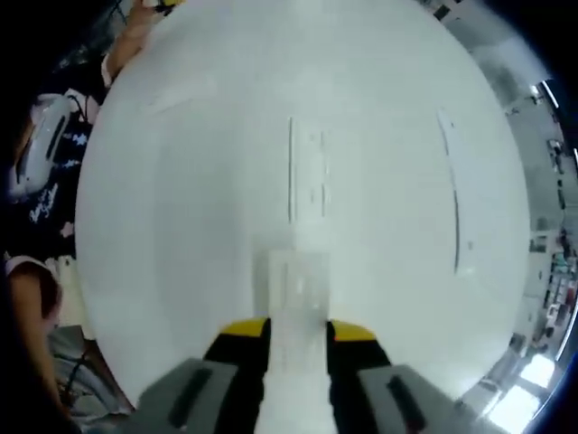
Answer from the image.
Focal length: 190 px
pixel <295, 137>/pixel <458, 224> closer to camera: Pixel <295, 137>
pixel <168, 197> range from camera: 15.1 cm
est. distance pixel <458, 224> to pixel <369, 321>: 18.5 cm
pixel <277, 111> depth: 16.5 cm
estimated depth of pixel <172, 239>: 15.1 cm
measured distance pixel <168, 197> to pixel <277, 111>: 13.6 cm
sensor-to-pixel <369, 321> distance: 17.6 cm
